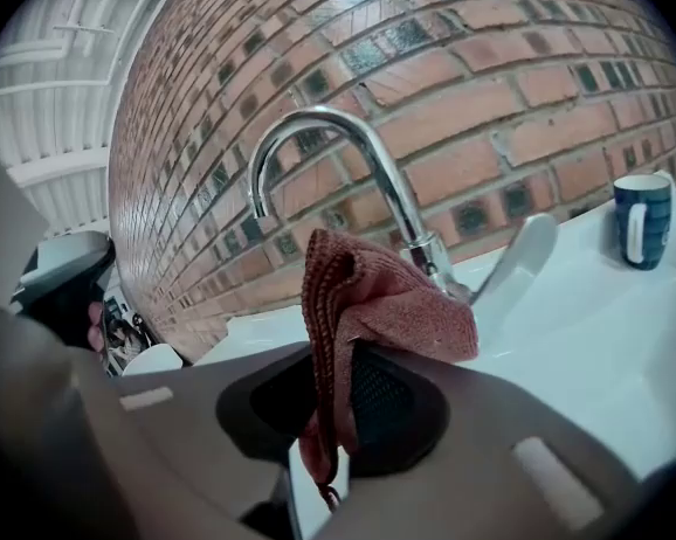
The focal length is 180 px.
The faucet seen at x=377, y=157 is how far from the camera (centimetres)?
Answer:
Approx. 12.1 cm.
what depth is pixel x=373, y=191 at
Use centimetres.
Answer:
Approx. 20.4 cm.
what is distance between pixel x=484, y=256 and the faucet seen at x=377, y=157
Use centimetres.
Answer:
Approx. 18.0 cm.
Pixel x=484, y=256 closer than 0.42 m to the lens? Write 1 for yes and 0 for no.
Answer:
1
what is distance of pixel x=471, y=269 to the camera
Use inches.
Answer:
Approx. 7.4 in.
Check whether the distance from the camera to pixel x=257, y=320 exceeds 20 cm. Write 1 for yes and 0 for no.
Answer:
1
